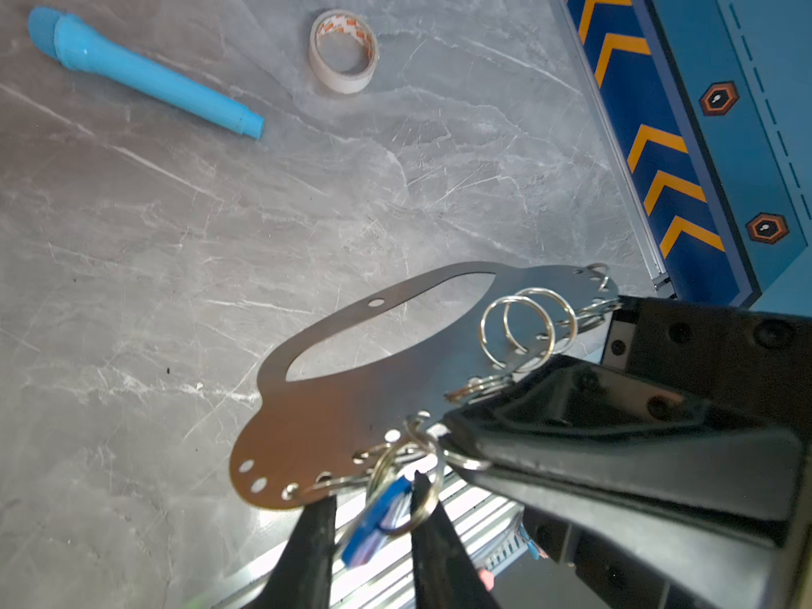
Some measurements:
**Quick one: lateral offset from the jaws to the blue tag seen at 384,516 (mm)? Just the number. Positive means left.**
-3

